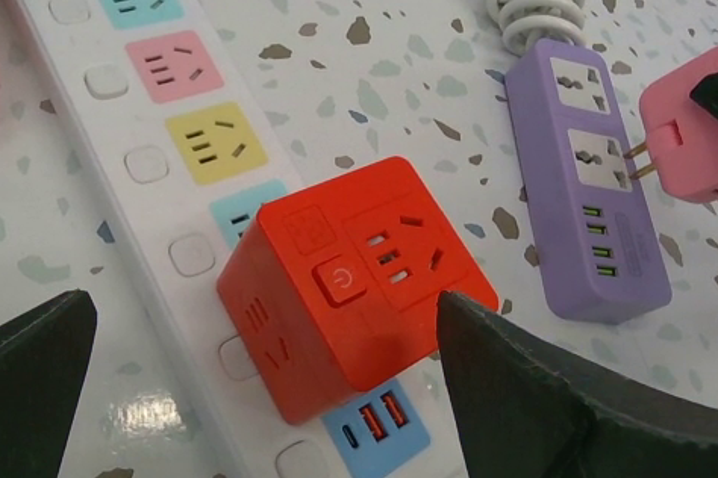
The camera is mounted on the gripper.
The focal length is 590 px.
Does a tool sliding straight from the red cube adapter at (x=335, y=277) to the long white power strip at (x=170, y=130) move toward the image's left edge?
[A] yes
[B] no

A

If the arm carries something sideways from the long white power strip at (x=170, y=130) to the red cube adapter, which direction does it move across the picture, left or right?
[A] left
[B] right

B

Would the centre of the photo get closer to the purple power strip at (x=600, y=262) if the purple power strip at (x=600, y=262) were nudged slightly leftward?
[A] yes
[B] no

A

